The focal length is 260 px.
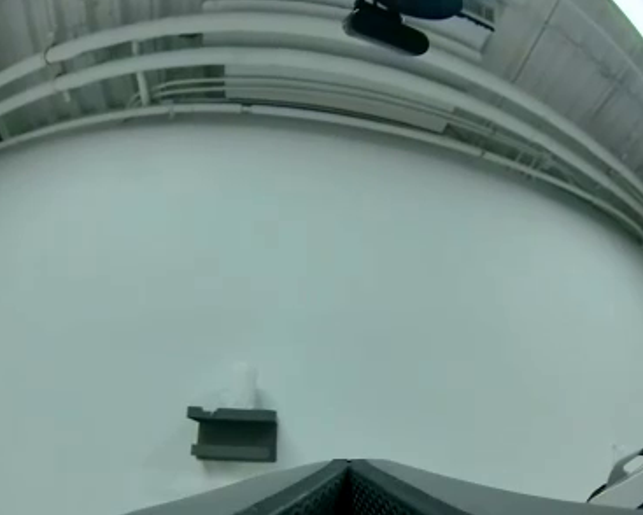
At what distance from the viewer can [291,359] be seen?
0.580 m

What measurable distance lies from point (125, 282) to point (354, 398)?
701 millimetres

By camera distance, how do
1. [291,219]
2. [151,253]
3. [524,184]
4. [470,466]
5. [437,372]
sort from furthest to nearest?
[524,184]
[291,219]
[151,253]
[437,372]
[470,466]

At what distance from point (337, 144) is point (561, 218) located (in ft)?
4.866

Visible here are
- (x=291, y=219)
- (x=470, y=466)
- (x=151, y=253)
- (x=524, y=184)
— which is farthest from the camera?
(x=524, y=184)

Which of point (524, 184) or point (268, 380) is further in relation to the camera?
point (524, 184)

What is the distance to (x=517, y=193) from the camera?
4.748ft

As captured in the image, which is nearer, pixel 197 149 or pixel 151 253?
pixel 151 253

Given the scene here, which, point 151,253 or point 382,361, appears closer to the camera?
point 382,361

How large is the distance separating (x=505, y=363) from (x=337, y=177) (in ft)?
3.169

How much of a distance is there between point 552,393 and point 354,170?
46.75 inches

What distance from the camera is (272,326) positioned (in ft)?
2.087

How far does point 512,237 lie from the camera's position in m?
1.135

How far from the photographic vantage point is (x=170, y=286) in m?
0.683

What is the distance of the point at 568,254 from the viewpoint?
118.4cm

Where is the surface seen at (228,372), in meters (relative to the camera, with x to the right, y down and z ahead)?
(-0.214, 0.248, 0.540)

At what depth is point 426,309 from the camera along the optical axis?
2.431 feet

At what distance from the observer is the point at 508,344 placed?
2.279 feet

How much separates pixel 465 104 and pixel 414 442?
155.7cm

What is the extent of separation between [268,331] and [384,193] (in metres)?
0.798

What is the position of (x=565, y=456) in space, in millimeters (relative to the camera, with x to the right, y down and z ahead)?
(722, 532, 440)

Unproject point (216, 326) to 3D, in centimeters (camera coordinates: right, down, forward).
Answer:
(-26.2, 16.1, 61.6)

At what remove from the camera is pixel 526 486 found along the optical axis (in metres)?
0.388
